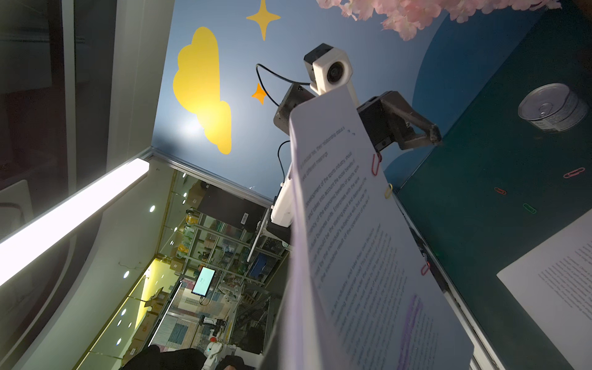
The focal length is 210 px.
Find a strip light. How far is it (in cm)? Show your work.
Pixel: (52, 226)
Edge pixels: (59, 204), (76, 227)
Size in pixels = √((76 - 59)² + (227 - 204)²) = 29 px
Actual size ≈ 6.8 cm
Depth = focal length × actual size / size in pixels = 210 × 6.8 / 29 = 49.2 cm
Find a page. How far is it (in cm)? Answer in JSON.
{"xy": [539, 270], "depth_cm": 38.4}
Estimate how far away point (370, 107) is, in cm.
23.9
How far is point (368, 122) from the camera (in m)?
0.24
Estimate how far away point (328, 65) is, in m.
0.23
